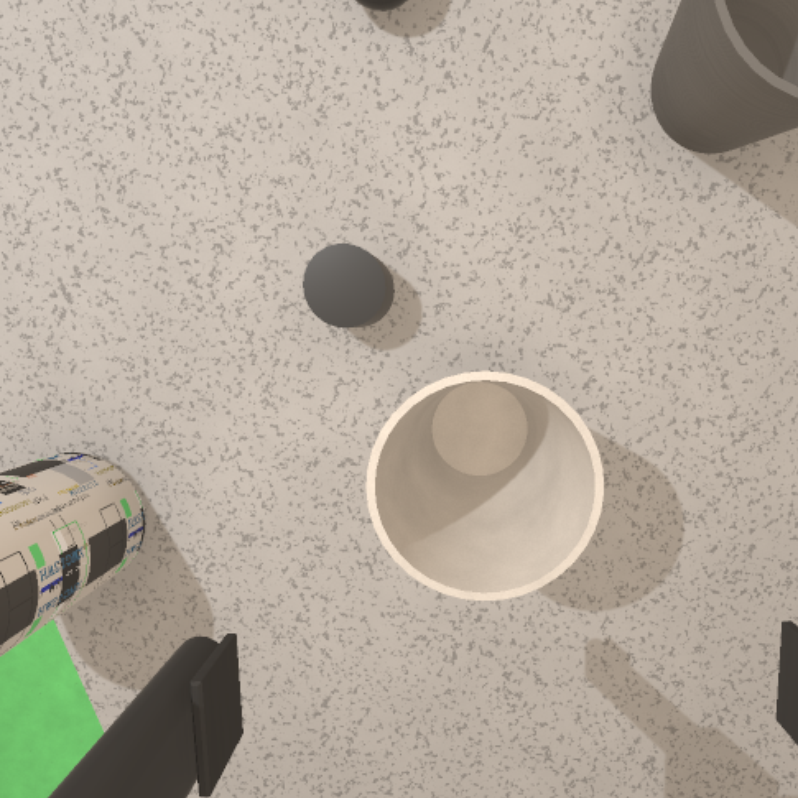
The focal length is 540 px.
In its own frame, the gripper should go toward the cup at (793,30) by 144 millimetres to the right and 199 millimetres up.
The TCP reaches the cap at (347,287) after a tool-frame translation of 59 millimetres to the left, 85 millimetres up and 166 millimetres forward.
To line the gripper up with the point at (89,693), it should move 225 millimetres to the left and 148 millimetres down.
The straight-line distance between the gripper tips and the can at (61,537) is 234 millimetres.
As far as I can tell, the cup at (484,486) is 280 millimetres from the camera.
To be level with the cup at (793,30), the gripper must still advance 168 millimetres.
